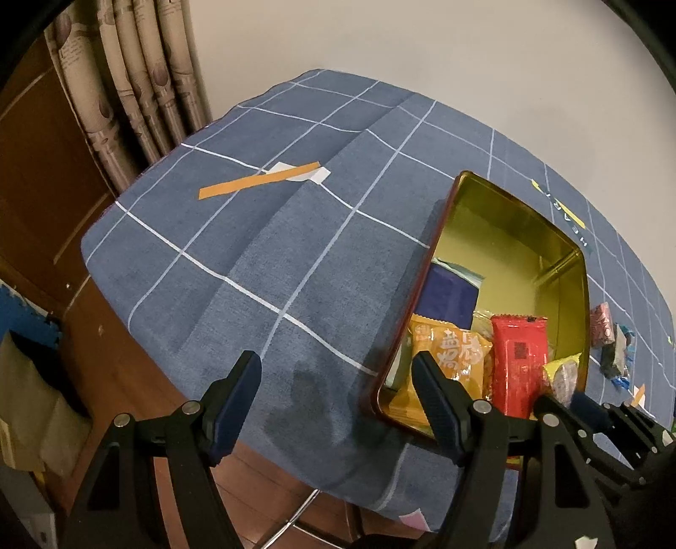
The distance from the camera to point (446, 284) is 7.6 inches.
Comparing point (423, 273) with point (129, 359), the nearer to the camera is point (423, 273).
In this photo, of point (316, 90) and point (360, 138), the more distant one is point (316, 90).
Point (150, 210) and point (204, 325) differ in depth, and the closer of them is point (204, 325).
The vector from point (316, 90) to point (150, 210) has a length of 13.7 inches.
